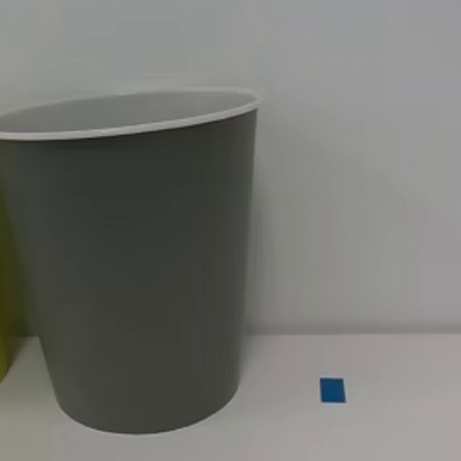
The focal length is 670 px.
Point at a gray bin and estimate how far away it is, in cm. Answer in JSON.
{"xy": [133, 247], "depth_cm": 43.6}
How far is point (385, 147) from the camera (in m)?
0.532
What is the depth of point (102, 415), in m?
0.515
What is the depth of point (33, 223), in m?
0.461
